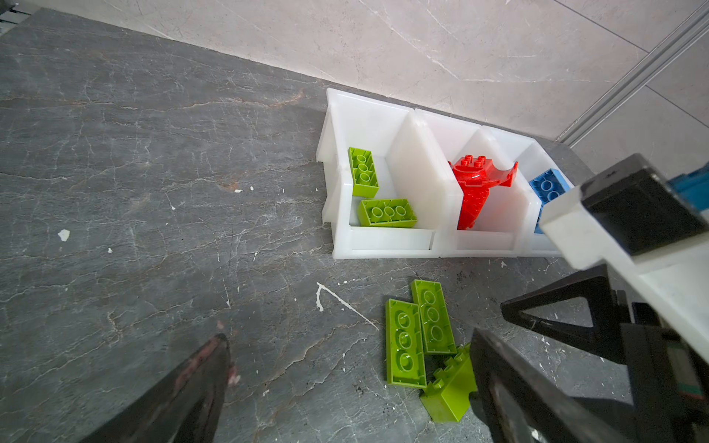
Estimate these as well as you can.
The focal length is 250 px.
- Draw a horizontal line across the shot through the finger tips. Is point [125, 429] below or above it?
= below
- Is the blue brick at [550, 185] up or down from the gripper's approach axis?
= down
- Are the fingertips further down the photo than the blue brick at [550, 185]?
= yes
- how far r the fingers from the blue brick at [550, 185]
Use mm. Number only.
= 370
